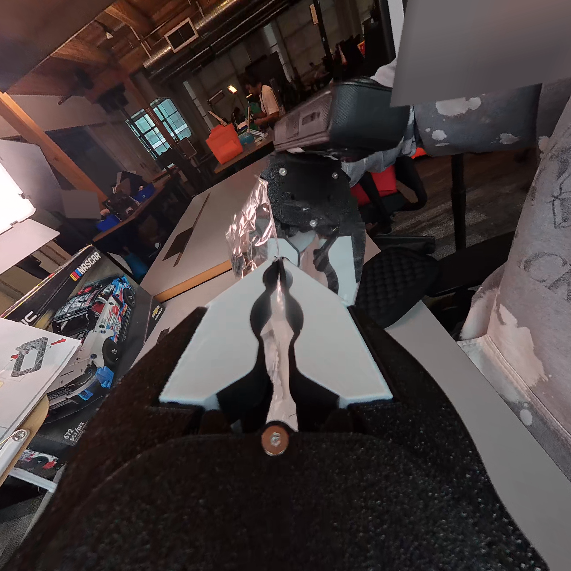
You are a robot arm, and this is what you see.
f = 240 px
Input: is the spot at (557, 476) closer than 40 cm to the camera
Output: yes
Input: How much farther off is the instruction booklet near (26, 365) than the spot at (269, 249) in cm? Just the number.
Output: 20.0
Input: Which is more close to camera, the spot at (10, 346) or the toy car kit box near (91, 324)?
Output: spot at (10, 346)
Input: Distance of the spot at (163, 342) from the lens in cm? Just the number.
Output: 8.0
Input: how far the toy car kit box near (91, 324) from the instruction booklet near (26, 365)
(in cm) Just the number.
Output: 18.9
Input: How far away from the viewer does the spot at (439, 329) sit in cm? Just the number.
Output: 33.8
